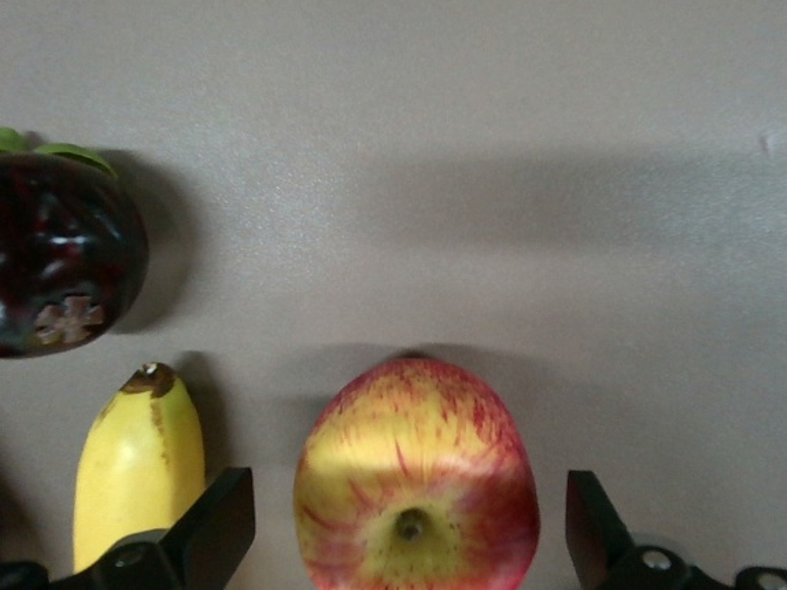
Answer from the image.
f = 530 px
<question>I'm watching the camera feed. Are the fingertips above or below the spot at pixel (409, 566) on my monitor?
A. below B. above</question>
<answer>B</answer>
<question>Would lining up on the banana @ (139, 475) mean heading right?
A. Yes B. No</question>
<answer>B</answer>
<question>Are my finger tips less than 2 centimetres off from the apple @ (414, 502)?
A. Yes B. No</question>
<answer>B</answer>
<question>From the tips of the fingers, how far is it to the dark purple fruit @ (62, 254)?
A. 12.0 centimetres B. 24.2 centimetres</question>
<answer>A</answer>
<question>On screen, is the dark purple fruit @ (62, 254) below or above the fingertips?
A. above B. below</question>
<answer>A</answer>
